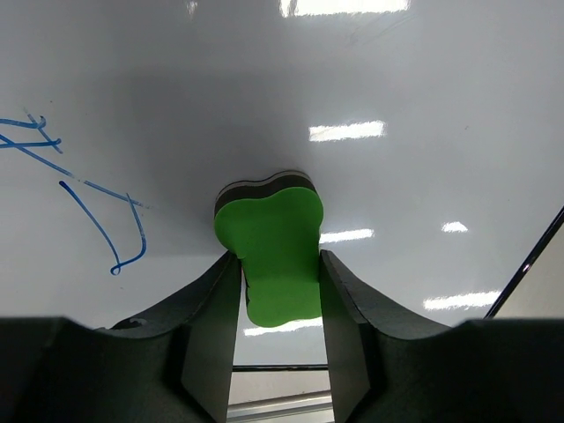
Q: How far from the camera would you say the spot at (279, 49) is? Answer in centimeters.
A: Estimated at 11.3 cm.
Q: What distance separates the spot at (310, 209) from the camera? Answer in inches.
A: Approximately 5.1 in.
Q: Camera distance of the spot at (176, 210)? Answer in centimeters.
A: 14.3 cm, roughly.
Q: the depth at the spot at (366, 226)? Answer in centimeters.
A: Around 15.9 cm.
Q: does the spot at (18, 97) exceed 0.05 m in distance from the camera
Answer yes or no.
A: yes
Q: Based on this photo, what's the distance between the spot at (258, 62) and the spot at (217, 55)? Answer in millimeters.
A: Close to 14 mm.
